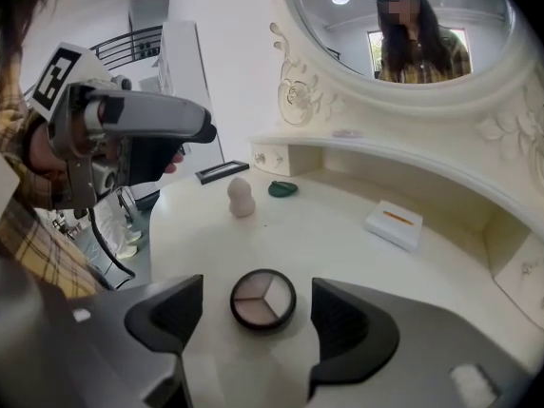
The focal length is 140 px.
Query: How wide must the gripper open to fit around the pink makeup sponge at pixel x=240, y=197, in centimeters? Leave out the unit.
Result: 3.5
Query: Find the depth of the pink makeup sponge at pixel x=240, y=197. (in centimeters) Leave out the unit.
Result: 20.1
Query: wondering how long the pink makeup sponge at pixel x=240, y=197 is
(in centimeters) Leave out the unit.
Result: 6.0
Query: Range to the round eyeshadow compact at pixel x=262, y=300, in centimeters? Leave out the unit.
Result: 9.7
